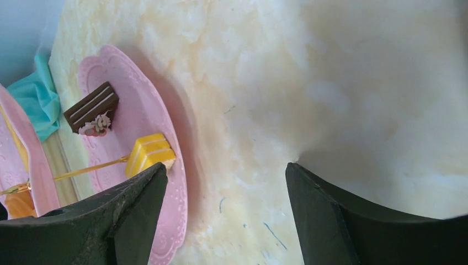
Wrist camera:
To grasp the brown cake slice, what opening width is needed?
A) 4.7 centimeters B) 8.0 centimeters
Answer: A) 4.7 centimeters
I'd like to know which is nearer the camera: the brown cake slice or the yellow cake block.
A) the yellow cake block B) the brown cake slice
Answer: A) the yellow cake block
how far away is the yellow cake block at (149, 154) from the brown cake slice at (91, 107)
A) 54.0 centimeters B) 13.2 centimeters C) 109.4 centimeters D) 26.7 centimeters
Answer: B) 13.2 centimeters
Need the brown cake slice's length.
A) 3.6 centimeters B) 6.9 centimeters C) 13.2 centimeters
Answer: B) 6.9 centimeters
